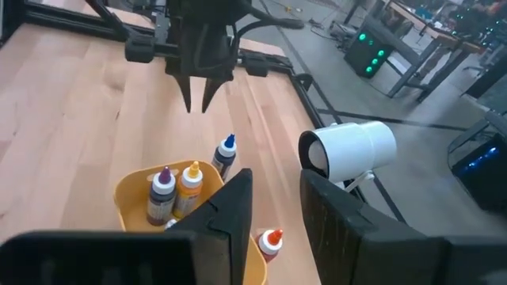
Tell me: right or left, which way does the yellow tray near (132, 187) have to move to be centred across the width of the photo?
right

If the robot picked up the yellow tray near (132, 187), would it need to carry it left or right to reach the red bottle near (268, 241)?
right

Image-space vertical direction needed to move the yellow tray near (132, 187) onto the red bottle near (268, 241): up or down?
down

